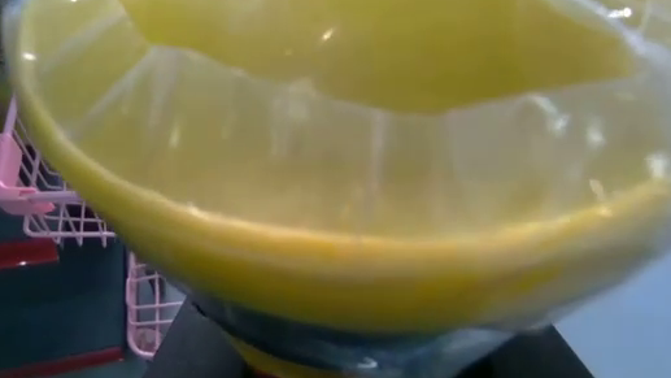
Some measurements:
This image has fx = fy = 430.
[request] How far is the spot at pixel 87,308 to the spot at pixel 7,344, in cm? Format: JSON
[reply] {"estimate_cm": 15.7}
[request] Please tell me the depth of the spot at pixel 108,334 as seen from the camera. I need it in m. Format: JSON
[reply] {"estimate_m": 0.865}
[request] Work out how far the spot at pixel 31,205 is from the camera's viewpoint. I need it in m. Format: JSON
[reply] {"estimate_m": 0.369}
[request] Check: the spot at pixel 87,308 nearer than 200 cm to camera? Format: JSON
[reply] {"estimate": true}
